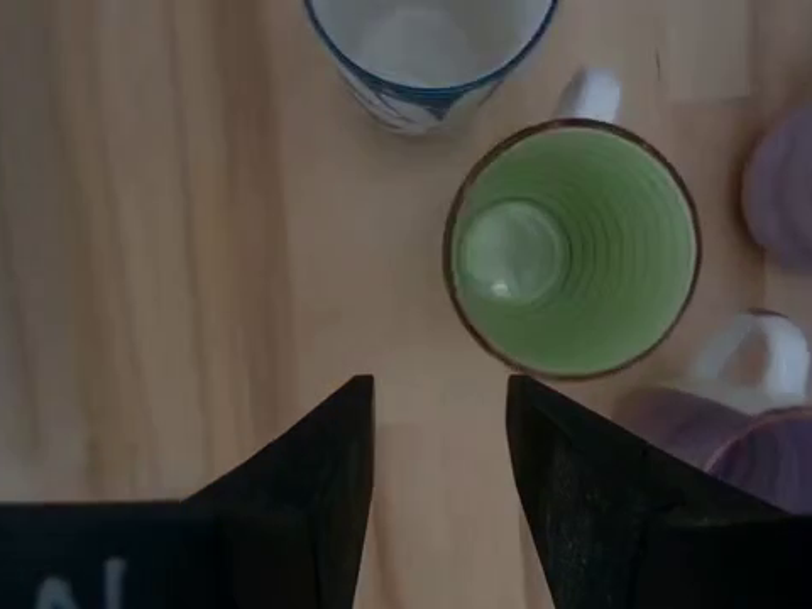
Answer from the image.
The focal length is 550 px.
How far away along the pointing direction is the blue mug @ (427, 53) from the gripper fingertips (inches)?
About 8.1 in along the axis.

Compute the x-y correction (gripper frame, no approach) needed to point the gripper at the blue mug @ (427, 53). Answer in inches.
The gripper should go 0.1 in to the right and 3.3 in up.

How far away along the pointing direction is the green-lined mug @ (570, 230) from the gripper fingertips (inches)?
About 6.4 in along the axis.

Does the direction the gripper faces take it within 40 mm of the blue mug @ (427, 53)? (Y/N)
N

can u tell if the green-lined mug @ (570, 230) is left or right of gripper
My answer: right.

